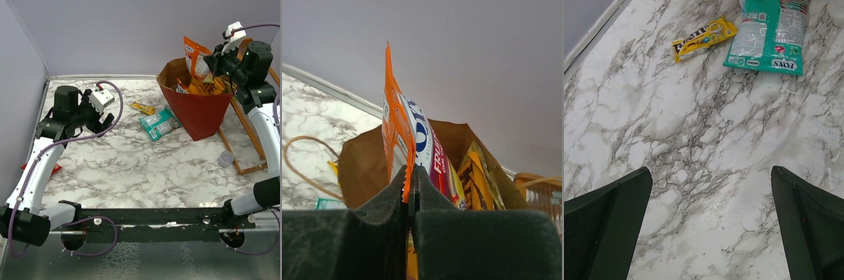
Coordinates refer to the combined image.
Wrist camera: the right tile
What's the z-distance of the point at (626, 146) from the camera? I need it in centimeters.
~46.1 centimeters
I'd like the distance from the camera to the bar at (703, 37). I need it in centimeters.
~41.5 centimeters
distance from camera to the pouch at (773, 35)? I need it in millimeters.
~381 millimeters
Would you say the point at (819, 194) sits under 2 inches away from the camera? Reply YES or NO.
NO
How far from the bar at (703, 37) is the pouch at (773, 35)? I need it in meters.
~0.123 meters
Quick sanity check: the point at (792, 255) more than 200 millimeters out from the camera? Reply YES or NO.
NO
